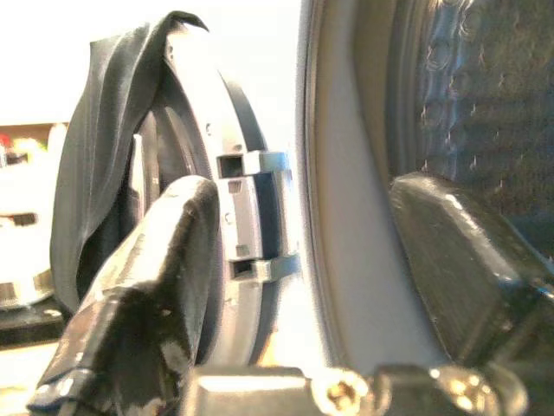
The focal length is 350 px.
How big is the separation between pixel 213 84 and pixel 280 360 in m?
0.23

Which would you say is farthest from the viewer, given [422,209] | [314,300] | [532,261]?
[314,300]

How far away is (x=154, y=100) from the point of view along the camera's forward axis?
0.32 meters

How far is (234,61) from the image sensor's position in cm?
27.9

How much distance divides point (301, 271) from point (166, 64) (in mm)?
217

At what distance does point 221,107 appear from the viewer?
0.27m

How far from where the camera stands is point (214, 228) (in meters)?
0.09

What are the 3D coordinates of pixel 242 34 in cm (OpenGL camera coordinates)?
(-2.7, 13.2, -27.3)

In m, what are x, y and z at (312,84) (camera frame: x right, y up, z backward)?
(0.023, 0.079, -0.231)

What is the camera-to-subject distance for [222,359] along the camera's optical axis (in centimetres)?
28.5

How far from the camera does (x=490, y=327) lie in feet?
0.20

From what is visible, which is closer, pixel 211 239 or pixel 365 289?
pixel 211 239

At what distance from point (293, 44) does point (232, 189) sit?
110 mm

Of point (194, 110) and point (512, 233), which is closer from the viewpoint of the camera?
point (512, 233)

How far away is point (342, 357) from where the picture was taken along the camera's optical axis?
24.0 centimetres

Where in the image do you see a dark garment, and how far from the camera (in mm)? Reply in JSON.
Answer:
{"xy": [104, 129], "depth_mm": 329}

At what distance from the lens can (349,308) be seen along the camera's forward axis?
246mm

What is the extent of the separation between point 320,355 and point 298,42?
0.693 ft
